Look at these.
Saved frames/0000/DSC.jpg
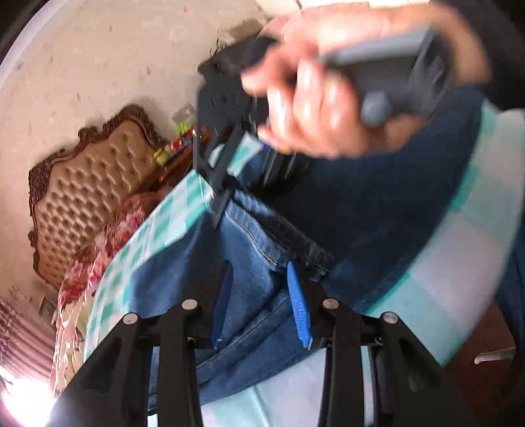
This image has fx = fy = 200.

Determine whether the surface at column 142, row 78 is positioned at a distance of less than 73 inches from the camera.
Yes
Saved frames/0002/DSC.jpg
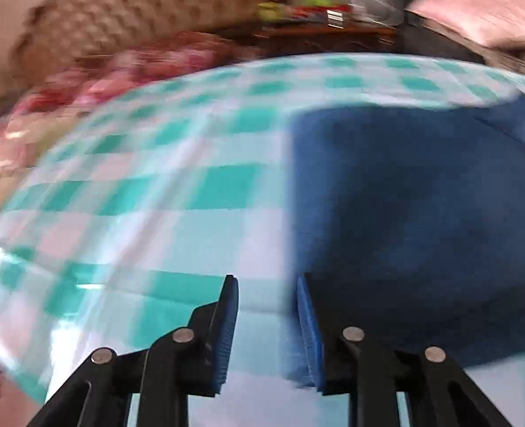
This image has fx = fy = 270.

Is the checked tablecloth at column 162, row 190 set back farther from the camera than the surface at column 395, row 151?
Yes
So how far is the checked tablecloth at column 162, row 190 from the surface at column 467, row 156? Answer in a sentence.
The estimated distance from the surface at column 467, row 156 to the checked tablecloth at column 162, row 190 is 10.4 inches.
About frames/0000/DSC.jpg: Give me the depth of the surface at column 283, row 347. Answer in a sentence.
The z-distance from the camera to the surface at column 283, row 347 is 4.3 inches.
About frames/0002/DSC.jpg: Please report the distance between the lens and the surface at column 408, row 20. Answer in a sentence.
The image puts the surface at column 408, row 20 at a depth of 33.4 inches.
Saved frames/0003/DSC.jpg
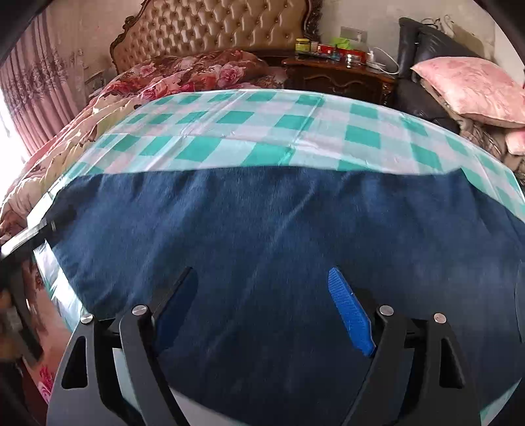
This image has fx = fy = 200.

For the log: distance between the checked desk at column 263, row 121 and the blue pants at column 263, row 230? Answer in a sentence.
Going straight from the checked desk at column 263, row 121 to the blue pants at column 263, row 230 covers 8.9 inches.
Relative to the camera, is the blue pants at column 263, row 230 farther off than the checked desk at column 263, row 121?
No
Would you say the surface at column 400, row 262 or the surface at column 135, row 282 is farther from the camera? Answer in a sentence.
Of the pair the surface at column 400, row 262 and the surface at column 135, row 282, the one farther out is the surface at column 135, row 282.
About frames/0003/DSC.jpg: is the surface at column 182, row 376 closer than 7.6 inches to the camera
Yes
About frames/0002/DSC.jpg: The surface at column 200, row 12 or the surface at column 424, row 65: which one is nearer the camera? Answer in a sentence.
The nearer to the camera, of the surface at column 200, row 12 and the surface at column 424, row 65, is the surface at column 424, row 65.
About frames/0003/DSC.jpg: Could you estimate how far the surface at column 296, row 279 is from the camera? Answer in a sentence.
Seen from the camera, the surface at column 296, row 279 lies at a depth of 5.4 inches.
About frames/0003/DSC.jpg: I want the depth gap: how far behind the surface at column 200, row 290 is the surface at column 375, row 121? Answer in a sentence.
How much farther the surface at column 375, row 121 is than the surface at column 200, row 290 from the camera: 6.2 inches.
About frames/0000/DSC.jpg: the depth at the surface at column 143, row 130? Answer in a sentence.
The distance from the camera to the surface at column 143, row 130 is 45.4 inches.
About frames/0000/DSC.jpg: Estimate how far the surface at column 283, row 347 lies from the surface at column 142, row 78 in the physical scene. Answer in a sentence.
A straight line from the surface at column 142, row 78 to the surface at column 283, row 347 would be 65.6 inches long.
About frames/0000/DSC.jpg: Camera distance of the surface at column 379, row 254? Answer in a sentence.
The surface at column 379, row 254 sits 4.5 inches from the camera.
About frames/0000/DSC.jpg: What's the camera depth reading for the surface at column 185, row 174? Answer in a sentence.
Looking through the camera, the surface at column 185, row 174 is about 41.4 inches away.
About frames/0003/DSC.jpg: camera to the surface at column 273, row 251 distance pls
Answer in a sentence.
Seen from the camera, the surface at column 273, row 251 lies at a depth of 6.0 inches.
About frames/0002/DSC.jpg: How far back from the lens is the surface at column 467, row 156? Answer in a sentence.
The distance between the lens and the surface at column 467, row 156 is 6.6 inches.
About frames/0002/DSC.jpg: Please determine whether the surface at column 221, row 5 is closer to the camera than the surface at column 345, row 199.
No
